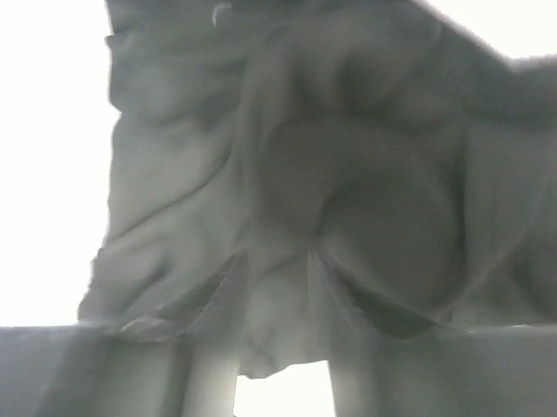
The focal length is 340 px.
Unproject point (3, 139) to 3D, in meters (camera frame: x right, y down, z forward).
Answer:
(-0.225, -0.061, 0.275)

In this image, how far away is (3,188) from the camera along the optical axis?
0.333 m

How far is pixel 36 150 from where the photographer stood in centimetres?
26.5

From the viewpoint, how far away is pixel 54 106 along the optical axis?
0.722 feet

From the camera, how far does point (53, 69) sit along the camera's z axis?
7.85 inches

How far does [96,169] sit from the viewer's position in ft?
0.786

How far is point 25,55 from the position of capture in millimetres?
203

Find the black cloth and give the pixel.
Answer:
(348, 174)

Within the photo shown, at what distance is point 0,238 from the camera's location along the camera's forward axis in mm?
395

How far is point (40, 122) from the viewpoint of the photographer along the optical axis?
0.238 meters
